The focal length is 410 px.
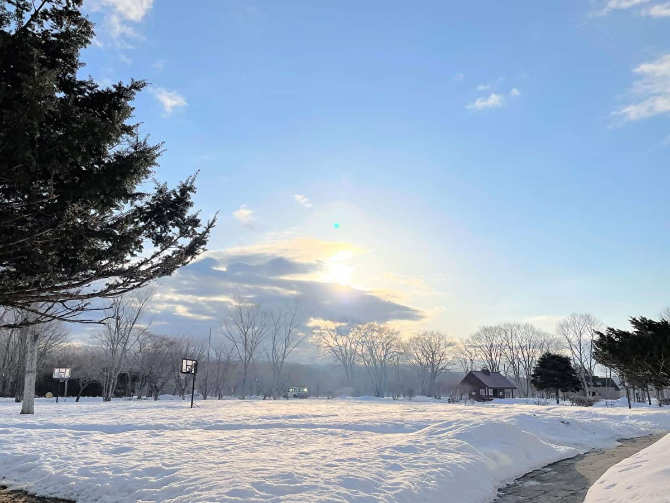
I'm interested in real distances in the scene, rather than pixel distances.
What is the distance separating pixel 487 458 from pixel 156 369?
46.8m

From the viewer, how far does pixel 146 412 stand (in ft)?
70.8

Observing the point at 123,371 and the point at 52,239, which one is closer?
the point at 52,239

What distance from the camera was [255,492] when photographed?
21.4ft

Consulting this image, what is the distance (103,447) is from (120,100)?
29.5ft

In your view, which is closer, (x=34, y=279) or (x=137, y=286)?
(x=34, y=279)

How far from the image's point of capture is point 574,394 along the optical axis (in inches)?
2670

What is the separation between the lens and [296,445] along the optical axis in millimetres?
11008

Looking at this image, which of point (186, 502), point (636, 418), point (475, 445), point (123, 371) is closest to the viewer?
point (186, 502)

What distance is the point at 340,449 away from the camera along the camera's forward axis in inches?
405

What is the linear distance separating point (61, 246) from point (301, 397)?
5837cm

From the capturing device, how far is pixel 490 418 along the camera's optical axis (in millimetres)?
13672

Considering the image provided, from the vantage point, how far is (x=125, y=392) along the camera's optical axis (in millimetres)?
51688

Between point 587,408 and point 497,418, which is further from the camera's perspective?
point 587,408

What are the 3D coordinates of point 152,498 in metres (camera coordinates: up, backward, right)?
(-4.08, -6.76, -3.02)

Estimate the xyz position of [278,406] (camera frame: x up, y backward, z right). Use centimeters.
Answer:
(-1124, -2964, -407)

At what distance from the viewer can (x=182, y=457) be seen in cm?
913

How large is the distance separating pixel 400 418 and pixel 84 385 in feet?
147

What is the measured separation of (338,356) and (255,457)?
6675 cm

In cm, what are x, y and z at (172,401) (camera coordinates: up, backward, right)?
(-1294, -3525, -1404)

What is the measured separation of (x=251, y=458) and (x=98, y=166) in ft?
22.5

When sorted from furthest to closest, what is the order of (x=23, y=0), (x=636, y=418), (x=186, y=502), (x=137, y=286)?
(x=636, y=418) → (x=137, y=286) → (x=186, y=502) → (x=23, y=0)

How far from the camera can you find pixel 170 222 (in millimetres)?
7340
